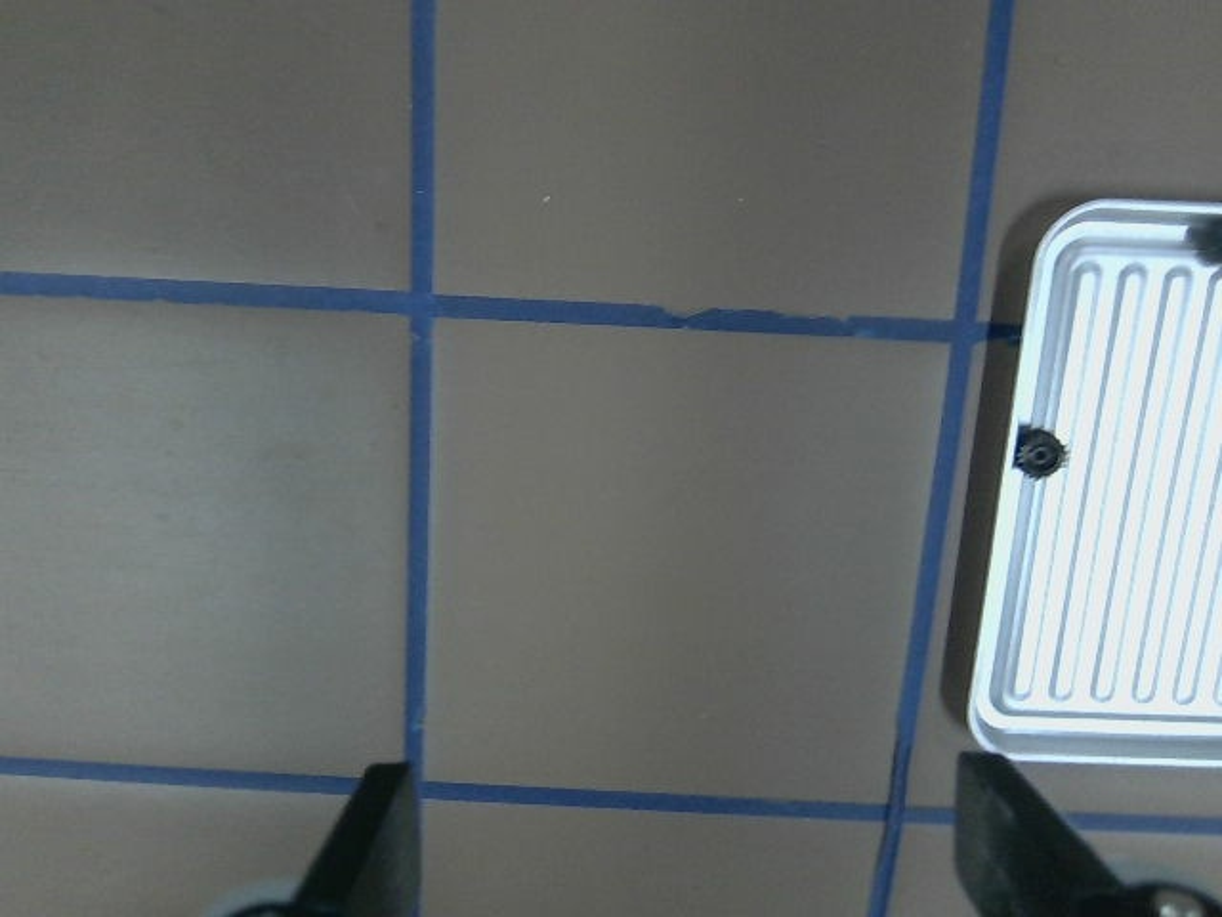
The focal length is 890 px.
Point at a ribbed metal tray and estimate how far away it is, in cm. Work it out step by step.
Pixel: (1100, 625)
Edges: (1095, 203), (1095, 759)
Apparent span = 759 − 203 = 556 px
True span ≈ 26.5 cm
Depth = focal length × true span / apparent span = 890 × 26.5 / 556 = 42.4 cm
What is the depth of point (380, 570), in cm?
42.3
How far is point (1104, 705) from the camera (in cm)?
43.4
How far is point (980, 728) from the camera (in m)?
0.43
